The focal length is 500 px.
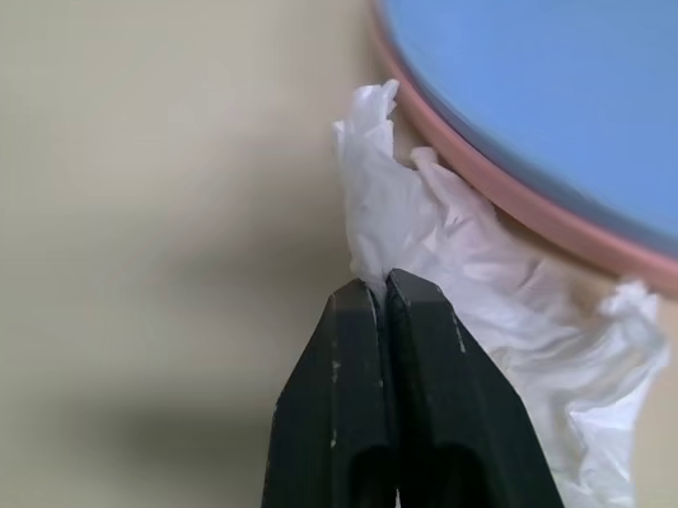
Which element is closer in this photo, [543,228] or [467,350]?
[467,350]

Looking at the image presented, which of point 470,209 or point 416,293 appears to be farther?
point 470,209

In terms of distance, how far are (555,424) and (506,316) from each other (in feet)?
0.09

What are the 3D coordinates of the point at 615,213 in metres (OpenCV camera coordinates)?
(0.066, -0.010, 0.122)

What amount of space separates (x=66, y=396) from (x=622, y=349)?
0.13m

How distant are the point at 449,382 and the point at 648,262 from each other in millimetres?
80

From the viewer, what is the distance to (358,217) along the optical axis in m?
0.10

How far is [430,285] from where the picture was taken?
8.2 centimetres

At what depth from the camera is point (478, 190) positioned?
0.13m

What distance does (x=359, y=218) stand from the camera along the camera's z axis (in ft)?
0.33

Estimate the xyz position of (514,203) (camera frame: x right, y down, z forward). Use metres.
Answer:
(0.044, -0.013, 0.126)

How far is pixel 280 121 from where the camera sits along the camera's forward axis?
0.17 m

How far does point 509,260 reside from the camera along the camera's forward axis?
12.7cm

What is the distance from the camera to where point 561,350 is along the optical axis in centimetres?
11.2

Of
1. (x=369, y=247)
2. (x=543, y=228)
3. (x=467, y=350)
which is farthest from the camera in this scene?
(x=543, y=228)

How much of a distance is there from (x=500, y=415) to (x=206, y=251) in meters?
0.10

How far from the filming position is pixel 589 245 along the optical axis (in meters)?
0.12
